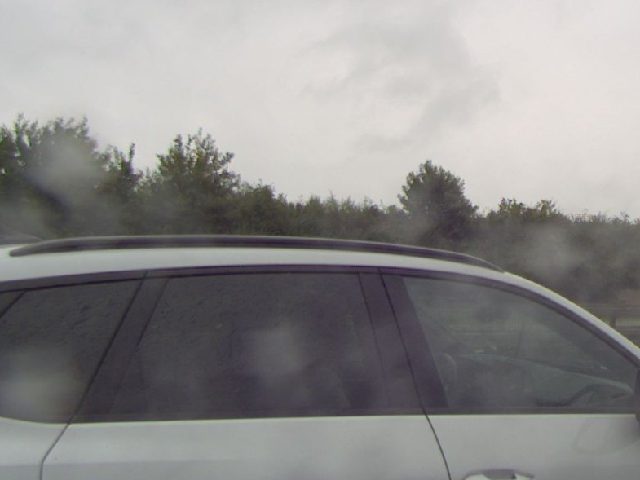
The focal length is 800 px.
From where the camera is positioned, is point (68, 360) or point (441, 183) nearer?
point (68, 360)

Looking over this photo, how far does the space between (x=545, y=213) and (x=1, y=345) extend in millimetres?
46584

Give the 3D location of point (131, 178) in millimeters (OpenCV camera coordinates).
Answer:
(-8356, -2612, 38559)

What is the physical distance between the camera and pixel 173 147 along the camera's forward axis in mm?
40354

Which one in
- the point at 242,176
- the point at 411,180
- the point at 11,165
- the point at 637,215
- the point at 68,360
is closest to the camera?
the point at 68,360

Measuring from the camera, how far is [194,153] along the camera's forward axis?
3929 centimetres

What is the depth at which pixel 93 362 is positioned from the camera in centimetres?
218

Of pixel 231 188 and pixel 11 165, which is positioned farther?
pixel 231 188

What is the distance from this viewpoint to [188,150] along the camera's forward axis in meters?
40.0

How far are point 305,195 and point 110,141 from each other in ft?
40.7

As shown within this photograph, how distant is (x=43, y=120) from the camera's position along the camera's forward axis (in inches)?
1495

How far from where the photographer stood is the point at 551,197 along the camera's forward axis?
47539 mm

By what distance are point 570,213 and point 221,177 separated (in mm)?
23236

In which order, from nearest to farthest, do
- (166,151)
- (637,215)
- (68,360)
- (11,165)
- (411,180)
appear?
1. (68,360)
2. (11,165)
3. (166,151)
4. (411,180)
5. (637,215)

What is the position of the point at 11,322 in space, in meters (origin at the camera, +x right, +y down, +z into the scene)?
(-0.70, 0.19, 2.00)

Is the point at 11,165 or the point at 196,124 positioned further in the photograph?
the point at 196,124

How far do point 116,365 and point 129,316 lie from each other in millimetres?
236

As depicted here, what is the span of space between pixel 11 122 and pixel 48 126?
57.6 inches

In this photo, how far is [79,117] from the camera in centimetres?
3639

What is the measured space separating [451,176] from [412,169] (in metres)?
2.38

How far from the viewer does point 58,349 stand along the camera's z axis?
6.60 feet

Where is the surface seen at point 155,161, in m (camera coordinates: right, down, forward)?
(-7.69, -3.57, 40.58)

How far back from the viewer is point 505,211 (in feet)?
147
